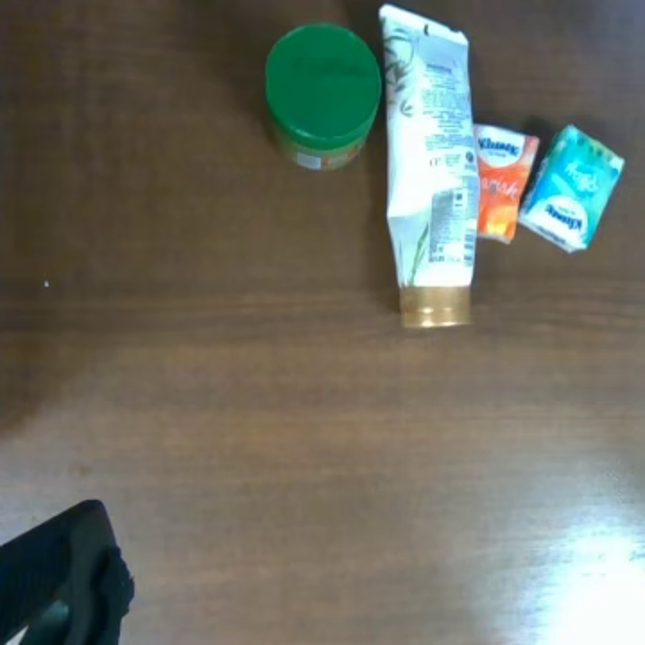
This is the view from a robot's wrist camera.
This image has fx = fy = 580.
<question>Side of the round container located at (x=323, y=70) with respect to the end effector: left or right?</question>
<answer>left</answer>
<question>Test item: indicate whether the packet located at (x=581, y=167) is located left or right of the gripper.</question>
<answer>right</answer>
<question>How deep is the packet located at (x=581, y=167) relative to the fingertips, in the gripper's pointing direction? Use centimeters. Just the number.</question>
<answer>34.8</answer>
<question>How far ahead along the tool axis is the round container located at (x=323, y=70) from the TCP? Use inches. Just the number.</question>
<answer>11.3</answer>
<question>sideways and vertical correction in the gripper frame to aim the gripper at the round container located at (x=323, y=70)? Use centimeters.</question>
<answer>left by 4.7, up by 5.7</answer>
